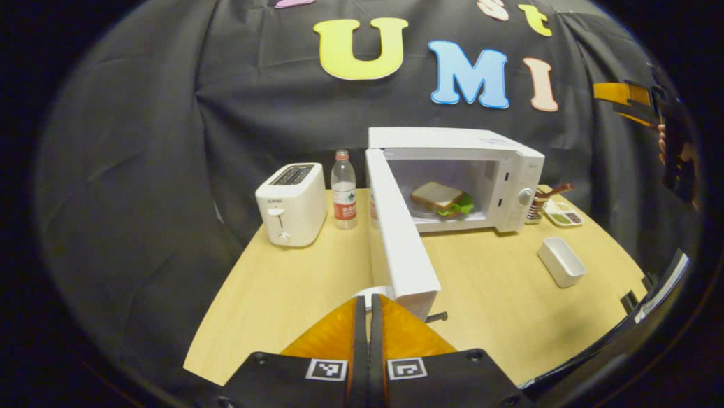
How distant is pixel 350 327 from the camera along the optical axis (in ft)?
0.332

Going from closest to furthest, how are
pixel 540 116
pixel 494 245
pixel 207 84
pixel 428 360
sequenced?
pixel 428 360
pixel 494 245
pixel 207 84
pixel 540 116

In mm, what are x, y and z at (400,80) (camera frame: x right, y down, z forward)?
(144, -528, 714)

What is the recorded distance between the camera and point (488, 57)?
62.7 centimetres

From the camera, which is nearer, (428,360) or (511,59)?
(428,360)

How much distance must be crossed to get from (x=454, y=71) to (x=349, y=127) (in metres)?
0.505

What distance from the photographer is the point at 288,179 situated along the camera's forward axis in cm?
55.7

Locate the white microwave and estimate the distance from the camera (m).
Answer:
(454, 178), 0.689 m

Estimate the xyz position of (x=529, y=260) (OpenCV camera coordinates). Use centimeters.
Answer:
(44.3, 17.6, 45.5)

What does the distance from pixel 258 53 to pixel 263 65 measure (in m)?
0.072

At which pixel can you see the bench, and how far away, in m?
(284,290), 0.433 m

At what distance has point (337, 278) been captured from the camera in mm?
473

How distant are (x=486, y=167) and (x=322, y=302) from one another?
58.2 centimetres

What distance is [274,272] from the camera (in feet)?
1.585

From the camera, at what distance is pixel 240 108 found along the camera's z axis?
2.259 feet

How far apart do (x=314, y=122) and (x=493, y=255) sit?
749mm

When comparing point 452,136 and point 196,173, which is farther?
point 196,173

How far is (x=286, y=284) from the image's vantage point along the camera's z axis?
45.0 cm

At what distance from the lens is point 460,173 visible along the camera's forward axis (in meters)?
0.680
